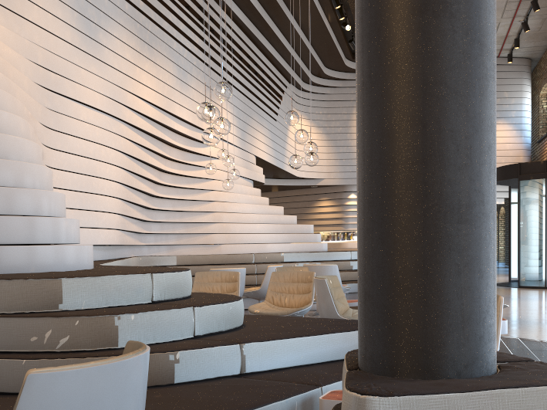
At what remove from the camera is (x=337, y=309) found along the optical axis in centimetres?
588

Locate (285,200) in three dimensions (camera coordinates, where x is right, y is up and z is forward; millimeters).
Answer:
(379, 129, 21121)

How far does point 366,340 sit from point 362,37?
808mm

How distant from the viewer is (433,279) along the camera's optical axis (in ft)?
5.61

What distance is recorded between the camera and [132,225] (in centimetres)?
901

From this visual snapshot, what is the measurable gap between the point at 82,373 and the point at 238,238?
10096 millimetres

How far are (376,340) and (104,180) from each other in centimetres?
607

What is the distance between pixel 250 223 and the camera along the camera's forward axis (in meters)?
12.4

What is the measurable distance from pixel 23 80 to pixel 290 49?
35.0 feet

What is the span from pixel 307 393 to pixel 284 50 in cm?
1333

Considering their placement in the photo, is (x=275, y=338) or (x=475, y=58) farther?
(x=275, y=338)

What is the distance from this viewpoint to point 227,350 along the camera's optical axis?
343 centimetres

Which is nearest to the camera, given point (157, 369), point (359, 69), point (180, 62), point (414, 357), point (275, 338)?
point (414, 357)

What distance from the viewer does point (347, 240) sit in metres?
20.4

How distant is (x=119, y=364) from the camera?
179 centimetres

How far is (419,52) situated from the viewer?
1747 millimetres

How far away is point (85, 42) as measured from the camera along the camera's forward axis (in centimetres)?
715

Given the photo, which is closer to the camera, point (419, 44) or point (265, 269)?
point (419, 44)

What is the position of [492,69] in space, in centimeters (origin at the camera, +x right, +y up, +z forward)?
(57, 35, 181)

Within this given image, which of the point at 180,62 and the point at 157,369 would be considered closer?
the point at 157,369

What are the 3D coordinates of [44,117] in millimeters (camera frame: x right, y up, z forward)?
(-2069, 781, 6221)

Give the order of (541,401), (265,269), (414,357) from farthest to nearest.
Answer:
(265,269)
(414,357)
(541,401)

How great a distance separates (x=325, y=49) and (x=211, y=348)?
47.2 ft
